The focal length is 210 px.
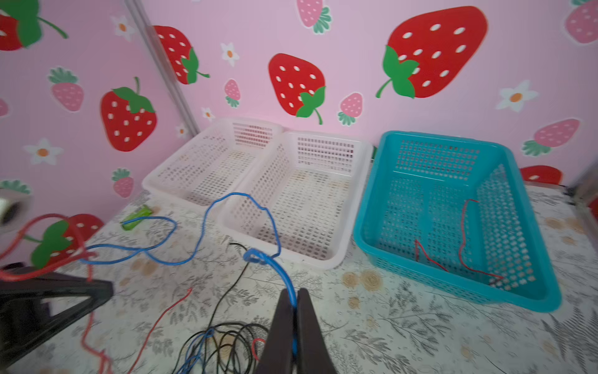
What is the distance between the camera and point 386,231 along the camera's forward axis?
1.542ft

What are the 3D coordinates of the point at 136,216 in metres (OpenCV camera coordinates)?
(-0.450, 0.092, 0.592)

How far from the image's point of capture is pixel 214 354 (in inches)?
14.13

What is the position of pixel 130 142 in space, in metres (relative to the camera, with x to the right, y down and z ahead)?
(-0.545, -0.120, 0.690)

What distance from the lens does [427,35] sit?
1.445 feet

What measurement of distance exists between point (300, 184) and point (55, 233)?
669 millimetres

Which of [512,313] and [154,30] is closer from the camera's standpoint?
[512,313]

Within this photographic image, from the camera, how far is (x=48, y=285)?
18.9cm

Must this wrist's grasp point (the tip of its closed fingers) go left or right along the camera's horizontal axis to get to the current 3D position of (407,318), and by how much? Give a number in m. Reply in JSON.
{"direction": "right", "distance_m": 0.192}

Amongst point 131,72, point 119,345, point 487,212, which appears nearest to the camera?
point 119,345

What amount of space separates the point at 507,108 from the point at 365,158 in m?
0.322

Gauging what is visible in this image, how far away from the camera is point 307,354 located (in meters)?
0.060

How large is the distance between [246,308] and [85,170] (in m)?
0.599

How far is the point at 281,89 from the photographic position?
647 mm

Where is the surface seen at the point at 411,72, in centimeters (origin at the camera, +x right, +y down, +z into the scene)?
(27.2, -24.0, 49.2)

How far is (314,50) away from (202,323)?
0.629 meters

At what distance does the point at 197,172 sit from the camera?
671mm

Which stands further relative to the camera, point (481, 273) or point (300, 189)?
point (300, 189)

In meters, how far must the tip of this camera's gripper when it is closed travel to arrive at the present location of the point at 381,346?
0.341

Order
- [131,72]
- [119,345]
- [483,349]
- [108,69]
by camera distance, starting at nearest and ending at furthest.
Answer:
[483,349]
[119,345]
[108,69]
[131,72]

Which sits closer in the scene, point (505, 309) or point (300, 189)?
point (505, 309)

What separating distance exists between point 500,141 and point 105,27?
1079 millimetres

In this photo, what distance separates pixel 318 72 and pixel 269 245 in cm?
44.9

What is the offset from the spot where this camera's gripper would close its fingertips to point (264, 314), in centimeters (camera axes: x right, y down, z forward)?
(-5.7, 18.1, 29.6)

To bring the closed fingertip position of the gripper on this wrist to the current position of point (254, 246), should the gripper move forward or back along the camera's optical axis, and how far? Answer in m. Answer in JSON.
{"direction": "forward", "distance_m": 0.278}

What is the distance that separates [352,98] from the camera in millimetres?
581

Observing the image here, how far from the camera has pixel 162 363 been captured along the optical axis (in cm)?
36.0
